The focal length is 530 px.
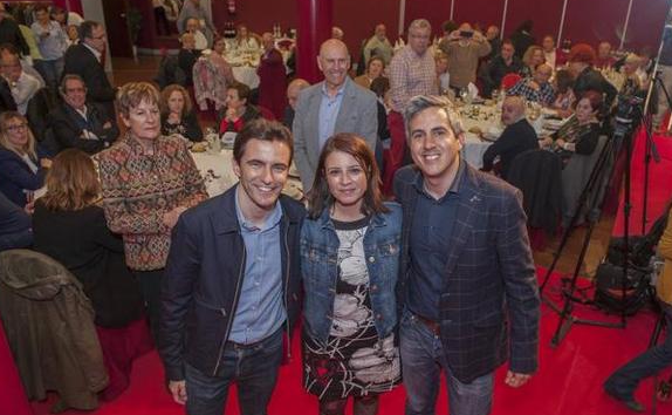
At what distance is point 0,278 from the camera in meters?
2.46

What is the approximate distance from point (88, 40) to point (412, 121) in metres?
5.13

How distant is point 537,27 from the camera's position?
38.4 ft

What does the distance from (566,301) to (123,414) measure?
2934 millimetres

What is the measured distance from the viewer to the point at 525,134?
440 centimetres

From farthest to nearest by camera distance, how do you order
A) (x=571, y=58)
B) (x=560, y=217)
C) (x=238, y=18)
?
1. (x=238, y=18)
2. (x=571, y=58)
3. (x=560, y=217)

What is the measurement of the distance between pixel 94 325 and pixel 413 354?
67.3 inches

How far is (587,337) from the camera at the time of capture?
353cm

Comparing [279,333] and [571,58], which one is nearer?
[279,333]

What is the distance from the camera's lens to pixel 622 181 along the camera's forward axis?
18.3 feet

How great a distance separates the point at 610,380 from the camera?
2949 millimetres

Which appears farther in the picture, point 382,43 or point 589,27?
point 589,27

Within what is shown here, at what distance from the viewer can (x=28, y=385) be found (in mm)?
2719

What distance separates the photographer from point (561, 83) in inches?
260

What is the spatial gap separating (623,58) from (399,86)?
192 inches

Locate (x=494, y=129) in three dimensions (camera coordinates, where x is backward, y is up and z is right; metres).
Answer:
(-5.04, 0.75, 1.52)

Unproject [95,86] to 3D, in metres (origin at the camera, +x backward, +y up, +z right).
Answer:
(-5.76, 1.33, -2.63)

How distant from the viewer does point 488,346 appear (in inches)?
75.8

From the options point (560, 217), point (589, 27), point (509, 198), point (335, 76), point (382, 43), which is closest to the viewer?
point (509, 198)

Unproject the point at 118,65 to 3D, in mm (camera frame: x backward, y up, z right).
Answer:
(-13305, 3591, -5482)

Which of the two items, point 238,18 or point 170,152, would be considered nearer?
point 170,152

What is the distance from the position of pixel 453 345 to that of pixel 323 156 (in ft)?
2.69

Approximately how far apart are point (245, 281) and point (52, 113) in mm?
3304
